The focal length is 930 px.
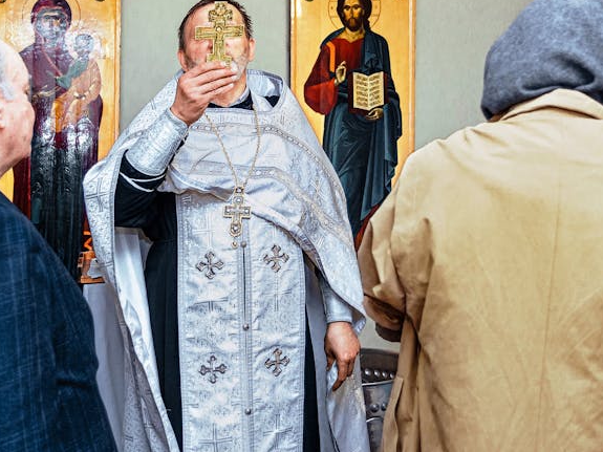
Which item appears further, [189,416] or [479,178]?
[189,416]

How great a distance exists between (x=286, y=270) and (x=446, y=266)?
1147mm

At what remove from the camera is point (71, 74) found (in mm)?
3969

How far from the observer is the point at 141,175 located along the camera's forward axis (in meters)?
2.62

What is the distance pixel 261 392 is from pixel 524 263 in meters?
1.28

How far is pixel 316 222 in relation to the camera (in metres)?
2.90

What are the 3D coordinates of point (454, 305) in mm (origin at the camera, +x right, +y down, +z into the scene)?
(283, 148, 1728)

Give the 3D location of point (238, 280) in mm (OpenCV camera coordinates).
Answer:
(-188, 163, 2776)

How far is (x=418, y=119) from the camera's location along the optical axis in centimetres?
408

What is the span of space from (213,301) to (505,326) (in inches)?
48.8

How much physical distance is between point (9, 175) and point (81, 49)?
62 cm

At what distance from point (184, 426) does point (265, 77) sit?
1.17 meters

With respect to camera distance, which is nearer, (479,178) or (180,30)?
(479,178)

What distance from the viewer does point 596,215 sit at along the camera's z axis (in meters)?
1.62

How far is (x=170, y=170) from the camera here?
8.95 feet

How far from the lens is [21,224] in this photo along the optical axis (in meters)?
1.51

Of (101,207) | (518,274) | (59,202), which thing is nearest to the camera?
(518,274)

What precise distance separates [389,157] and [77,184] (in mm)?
1344

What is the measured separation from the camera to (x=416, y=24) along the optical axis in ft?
13.3

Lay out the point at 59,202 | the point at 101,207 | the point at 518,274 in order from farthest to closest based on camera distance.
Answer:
the point at 59,202, the point at 101,207, the point at 518,274

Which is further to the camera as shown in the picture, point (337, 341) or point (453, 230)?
point (337, 341)

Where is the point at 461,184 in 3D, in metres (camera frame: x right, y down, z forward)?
(0.29, -0.08, 1.70)

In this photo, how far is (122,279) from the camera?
110 inches
